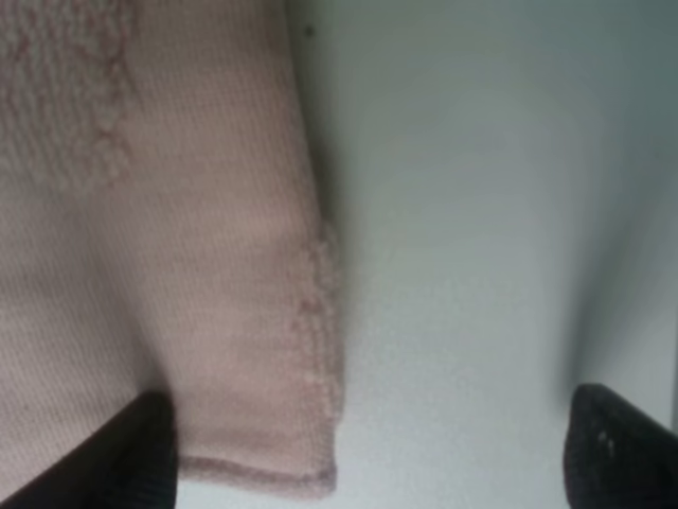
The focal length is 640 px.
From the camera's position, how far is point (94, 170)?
104 millimetres

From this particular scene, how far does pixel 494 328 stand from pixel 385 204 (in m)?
0.031

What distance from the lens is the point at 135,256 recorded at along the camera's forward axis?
0.360ft

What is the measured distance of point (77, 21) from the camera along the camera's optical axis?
9.6 cm

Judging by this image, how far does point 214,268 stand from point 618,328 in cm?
7.4

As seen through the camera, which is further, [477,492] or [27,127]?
[477,492]

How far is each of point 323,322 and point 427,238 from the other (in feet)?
0.078

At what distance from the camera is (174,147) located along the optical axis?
0.103 m

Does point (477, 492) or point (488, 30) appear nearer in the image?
point (488, 30)

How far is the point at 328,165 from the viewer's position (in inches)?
4.26

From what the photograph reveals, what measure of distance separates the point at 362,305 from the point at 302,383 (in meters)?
0.019

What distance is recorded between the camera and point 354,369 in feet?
0.397

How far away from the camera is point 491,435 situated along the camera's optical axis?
126 millimetres

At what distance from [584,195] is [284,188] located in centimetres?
5.1

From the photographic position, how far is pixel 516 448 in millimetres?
128

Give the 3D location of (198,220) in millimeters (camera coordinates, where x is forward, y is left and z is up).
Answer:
(107, 23, 5)

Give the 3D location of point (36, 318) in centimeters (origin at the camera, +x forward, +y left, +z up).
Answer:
(11.3, 5.2, -1.1)

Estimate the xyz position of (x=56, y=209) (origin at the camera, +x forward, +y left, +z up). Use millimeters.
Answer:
(107, 46, 7)

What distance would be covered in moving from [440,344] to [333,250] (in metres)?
0.027

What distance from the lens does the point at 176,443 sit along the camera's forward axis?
4.79 inches
